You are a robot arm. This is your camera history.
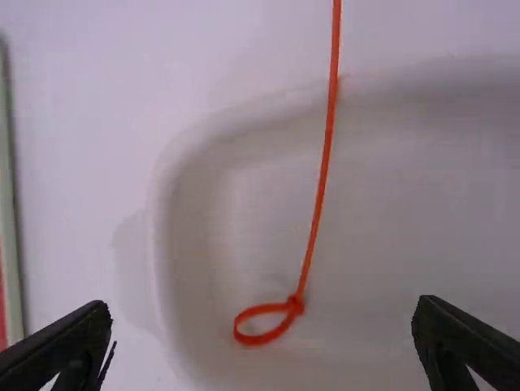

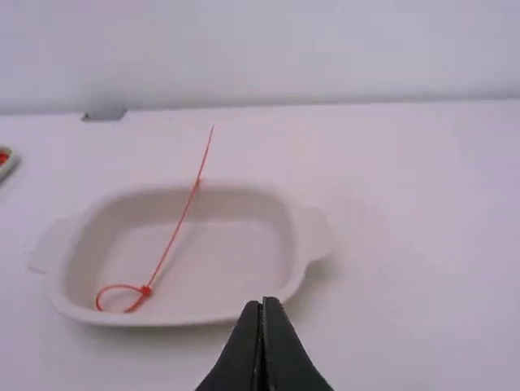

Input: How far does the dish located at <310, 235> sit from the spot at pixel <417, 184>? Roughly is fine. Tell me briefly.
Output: Estimated: 179 mm.
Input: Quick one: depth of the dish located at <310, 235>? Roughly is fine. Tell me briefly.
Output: The depth is 270 mm.
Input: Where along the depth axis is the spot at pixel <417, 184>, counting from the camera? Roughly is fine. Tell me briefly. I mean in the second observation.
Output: 370 mm, roughly.
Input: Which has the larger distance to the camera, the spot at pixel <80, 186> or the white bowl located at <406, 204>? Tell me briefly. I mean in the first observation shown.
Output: Farther: the spot at pixel <80, 186>
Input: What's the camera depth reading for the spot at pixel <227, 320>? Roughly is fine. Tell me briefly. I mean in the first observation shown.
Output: That's 182 mm.
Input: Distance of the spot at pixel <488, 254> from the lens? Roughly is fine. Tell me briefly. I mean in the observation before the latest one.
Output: It's about 144 mm away.
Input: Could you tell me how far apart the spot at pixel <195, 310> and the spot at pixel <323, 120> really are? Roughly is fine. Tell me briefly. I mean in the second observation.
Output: Close to 348 mm.
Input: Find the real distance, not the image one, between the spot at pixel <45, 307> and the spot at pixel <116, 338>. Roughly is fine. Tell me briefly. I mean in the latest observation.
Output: Around 73 mm.
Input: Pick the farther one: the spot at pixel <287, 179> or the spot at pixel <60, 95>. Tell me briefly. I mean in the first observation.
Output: It's the spot at pixel <60, 95>.
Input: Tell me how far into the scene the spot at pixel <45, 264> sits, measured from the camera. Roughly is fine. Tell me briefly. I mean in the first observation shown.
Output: About 245 mm from the camera.
